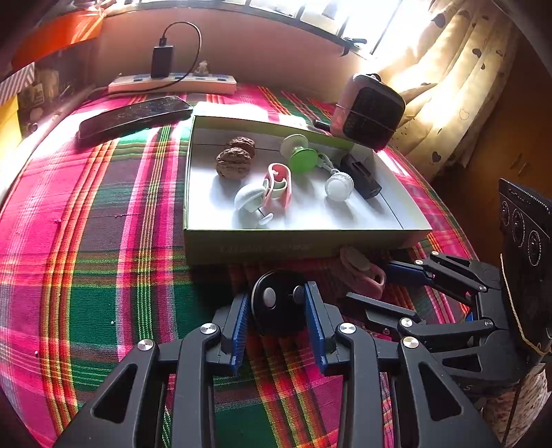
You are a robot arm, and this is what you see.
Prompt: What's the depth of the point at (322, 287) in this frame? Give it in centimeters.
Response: The camera is 14.9 centimeters from the point at (322, 287).

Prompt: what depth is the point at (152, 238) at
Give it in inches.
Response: Somewhere near 5.1 inches.

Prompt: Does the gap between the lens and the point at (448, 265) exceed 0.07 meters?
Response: Yes.

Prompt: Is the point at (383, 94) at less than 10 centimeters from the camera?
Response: No.

